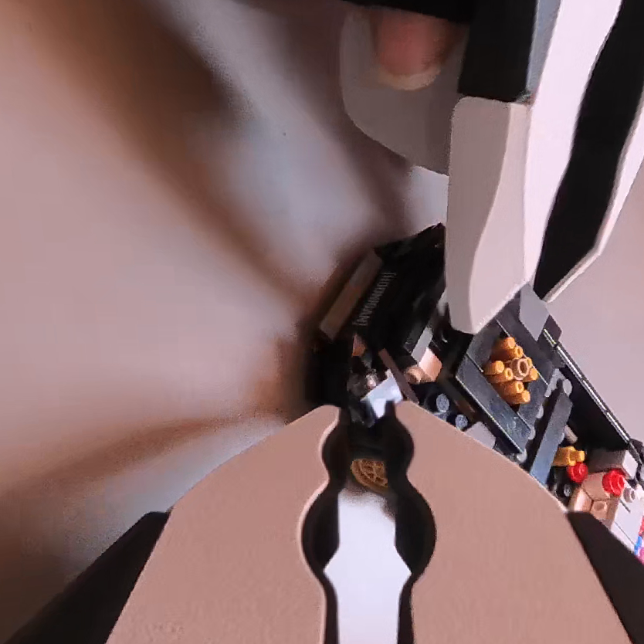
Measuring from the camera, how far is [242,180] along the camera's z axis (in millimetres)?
170

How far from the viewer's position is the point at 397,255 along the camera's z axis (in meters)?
0.18

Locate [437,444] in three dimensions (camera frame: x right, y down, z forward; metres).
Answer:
(0.021, 0.023, 0.108)

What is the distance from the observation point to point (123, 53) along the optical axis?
0.524 ft

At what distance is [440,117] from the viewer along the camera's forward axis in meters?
0.14

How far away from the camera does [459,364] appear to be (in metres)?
0.15

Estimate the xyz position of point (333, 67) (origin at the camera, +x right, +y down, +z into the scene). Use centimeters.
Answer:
(0.6, -7.0, 19.9)

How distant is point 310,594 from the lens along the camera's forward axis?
76mm

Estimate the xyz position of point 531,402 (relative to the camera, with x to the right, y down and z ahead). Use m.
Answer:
(0.060, 0.024, 0.169)

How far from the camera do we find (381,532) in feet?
0.54

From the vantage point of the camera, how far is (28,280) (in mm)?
132

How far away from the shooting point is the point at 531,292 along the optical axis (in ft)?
0.60
